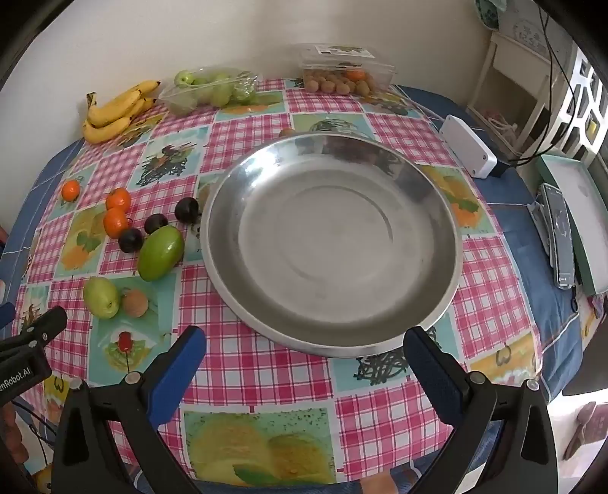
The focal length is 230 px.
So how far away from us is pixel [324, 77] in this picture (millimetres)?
~368 millimetres
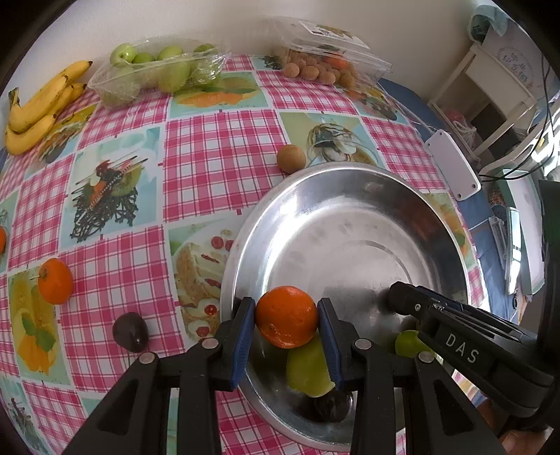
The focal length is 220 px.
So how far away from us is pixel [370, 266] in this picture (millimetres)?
~180 millimetres
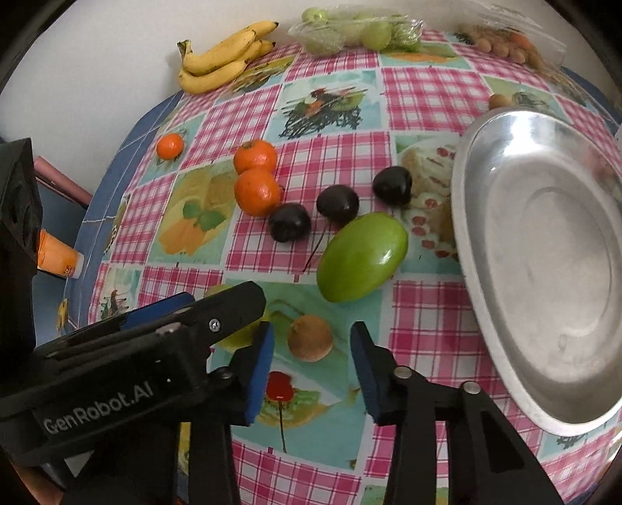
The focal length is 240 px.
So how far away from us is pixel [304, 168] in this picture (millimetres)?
~184 millimetres
